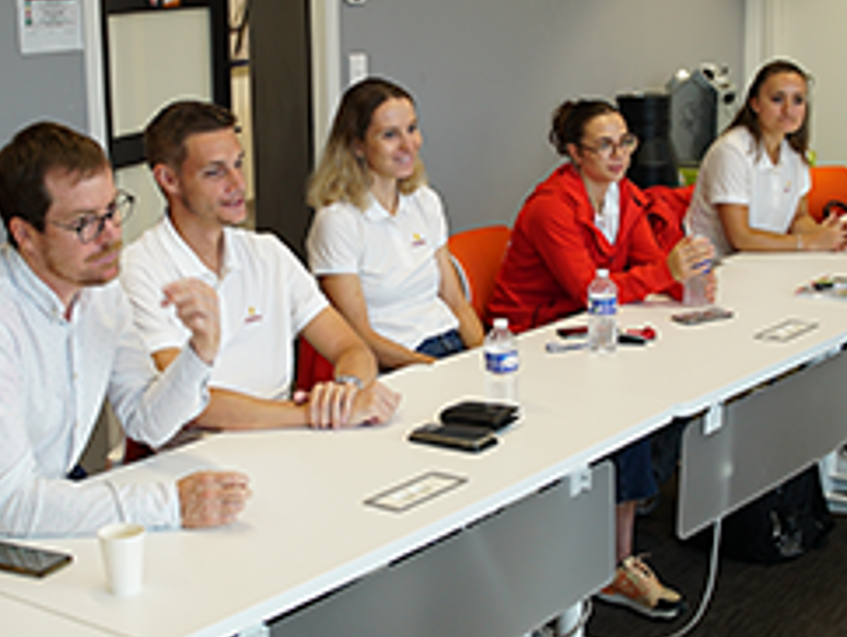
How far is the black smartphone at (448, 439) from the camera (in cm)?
278.1
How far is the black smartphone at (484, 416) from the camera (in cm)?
288.7
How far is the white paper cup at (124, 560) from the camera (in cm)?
213.7
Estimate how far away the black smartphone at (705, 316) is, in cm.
382.6
